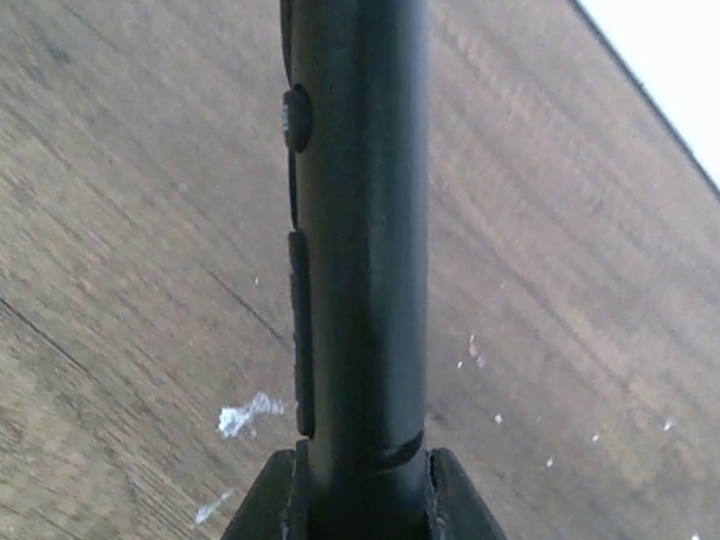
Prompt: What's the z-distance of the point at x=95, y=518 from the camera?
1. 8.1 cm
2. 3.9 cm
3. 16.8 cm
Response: 3

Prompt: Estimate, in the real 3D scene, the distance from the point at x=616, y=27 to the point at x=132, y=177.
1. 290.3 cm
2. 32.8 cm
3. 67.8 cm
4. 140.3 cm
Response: 2

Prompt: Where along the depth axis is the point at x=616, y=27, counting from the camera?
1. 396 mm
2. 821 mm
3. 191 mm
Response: 1

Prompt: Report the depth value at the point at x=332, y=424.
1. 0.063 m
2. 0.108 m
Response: 1

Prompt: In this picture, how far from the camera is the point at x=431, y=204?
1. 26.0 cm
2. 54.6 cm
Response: 1

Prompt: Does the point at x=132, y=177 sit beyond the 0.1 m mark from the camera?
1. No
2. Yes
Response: 2

